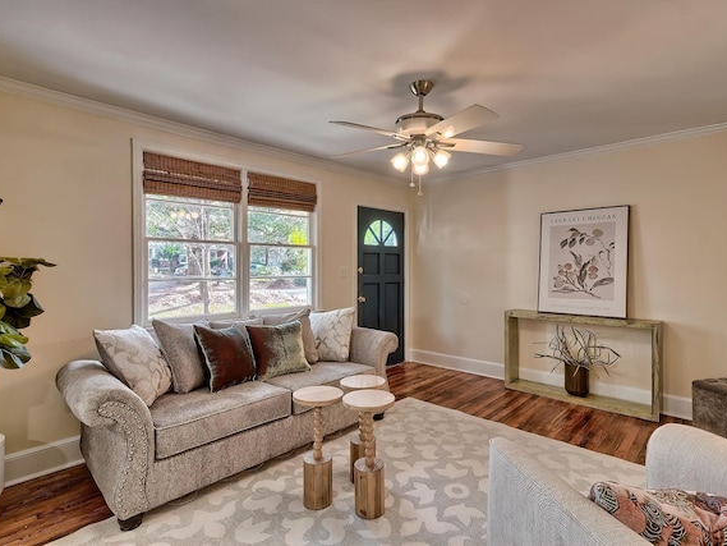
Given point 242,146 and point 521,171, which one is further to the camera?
point 521,171

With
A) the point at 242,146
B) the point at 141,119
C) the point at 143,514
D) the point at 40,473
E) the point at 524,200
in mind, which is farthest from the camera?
the point at 524,200

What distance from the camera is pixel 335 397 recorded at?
2137 millimetres

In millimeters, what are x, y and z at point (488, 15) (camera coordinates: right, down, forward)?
(571, -1168, 1710)

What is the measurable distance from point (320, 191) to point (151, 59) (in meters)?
2.16

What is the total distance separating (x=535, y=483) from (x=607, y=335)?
3.31 m

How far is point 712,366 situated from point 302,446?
11.3 feet

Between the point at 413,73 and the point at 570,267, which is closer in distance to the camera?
the point at 413,73

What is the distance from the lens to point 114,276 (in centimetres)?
282

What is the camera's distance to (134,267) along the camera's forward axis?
2.91 metres

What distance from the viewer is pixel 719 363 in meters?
3.10

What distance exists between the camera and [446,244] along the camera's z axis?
16.0ft

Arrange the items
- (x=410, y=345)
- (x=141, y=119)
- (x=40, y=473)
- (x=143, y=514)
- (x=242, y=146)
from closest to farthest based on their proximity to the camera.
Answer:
(x=143, y=514), (x=40, y=473), (x=141, y=119), (x=242, y=146), (x=410, y=345)

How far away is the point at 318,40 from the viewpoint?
1.93m

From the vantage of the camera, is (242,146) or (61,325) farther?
(242,146)

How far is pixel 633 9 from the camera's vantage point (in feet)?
5.41

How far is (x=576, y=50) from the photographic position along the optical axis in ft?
6.51

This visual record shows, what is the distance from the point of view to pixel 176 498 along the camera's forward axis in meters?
2.09

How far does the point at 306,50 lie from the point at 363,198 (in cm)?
262

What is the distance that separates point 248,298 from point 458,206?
2.77 m

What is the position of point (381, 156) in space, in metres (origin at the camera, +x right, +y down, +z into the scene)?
(0.19, -1.21, 3.96)

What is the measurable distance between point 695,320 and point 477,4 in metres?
3.26

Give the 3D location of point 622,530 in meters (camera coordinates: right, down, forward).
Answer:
(0.54, 0.53, 0.77)
